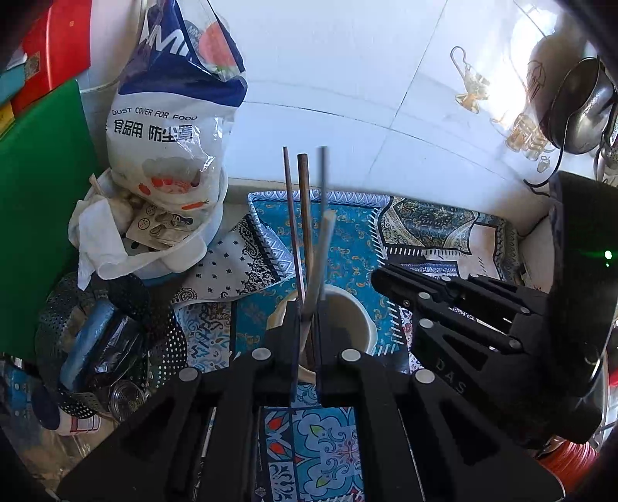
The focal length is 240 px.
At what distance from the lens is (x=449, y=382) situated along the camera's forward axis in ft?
0.246

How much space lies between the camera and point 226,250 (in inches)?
12.05

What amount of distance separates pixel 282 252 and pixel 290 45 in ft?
0.827

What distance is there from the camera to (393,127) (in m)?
0.280

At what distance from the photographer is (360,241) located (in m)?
0.382

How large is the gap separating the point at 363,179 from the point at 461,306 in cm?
27.0

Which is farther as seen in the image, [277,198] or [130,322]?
[277,198]

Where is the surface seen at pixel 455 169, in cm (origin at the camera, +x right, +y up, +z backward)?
(24.9, 13.6, -33.5)

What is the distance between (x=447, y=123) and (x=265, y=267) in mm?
335

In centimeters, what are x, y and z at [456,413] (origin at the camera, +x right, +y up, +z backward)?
(4.2, -4.7, -4.6)

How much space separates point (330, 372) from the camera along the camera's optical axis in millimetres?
72

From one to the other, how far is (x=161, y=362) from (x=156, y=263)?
10.2cm

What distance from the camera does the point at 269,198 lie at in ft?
1.111

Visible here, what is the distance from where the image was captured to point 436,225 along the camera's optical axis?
42.9cm

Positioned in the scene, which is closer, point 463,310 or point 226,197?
point 463,310

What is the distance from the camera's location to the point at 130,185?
0.661 ft

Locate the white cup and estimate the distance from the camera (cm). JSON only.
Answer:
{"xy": [361, 324], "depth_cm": 20.6}

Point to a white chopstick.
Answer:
(321, 251)

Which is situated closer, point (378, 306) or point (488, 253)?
point (378, 306)
